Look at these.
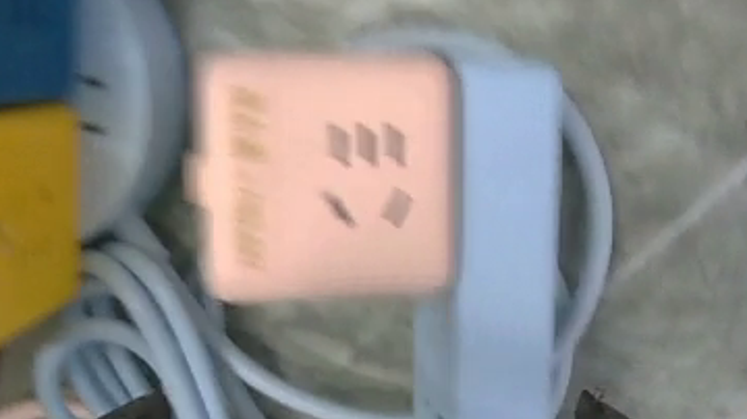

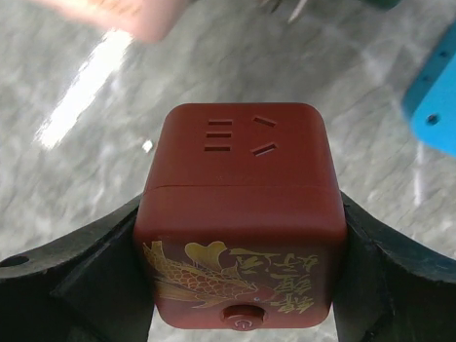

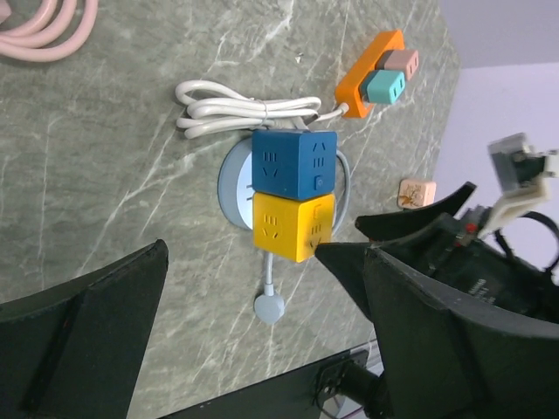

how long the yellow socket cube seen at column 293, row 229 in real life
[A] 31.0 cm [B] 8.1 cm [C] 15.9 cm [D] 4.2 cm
[B]
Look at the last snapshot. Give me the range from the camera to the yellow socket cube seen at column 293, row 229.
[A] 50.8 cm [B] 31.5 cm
[B]
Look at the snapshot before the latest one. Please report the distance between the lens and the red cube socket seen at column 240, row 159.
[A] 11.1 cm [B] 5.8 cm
[A]
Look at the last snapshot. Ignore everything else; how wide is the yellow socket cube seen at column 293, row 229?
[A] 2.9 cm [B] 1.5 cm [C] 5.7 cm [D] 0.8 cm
[C]
